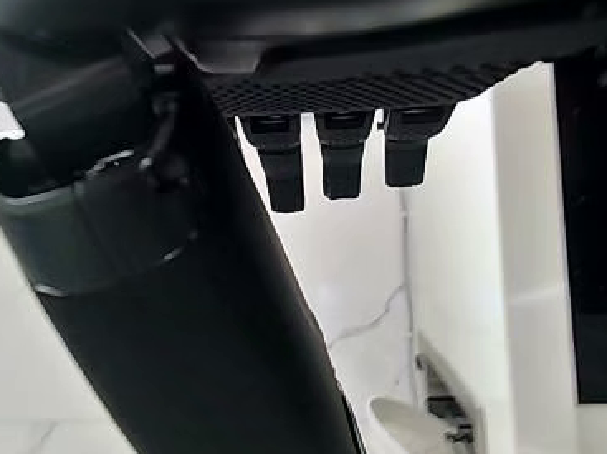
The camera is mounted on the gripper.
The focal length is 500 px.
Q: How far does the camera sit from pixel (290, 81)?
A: About 0.069 metres
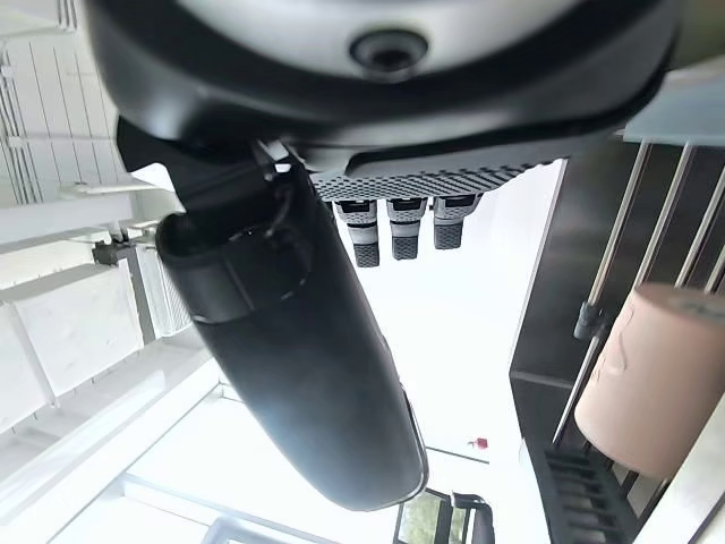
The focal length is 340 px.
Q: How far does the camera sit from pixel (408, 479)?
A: About 0.089 metres
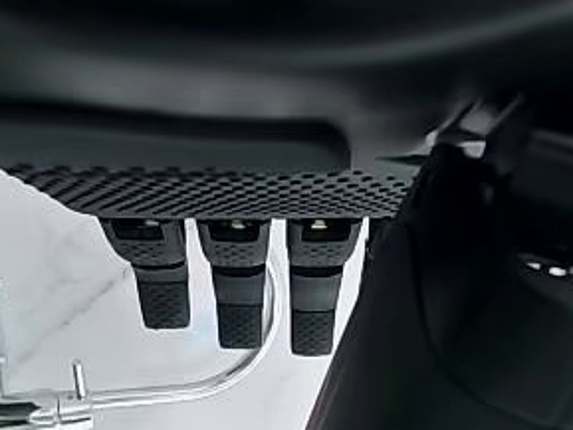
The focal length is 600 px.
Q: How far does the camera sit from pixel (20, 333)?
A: About 0.673 metres
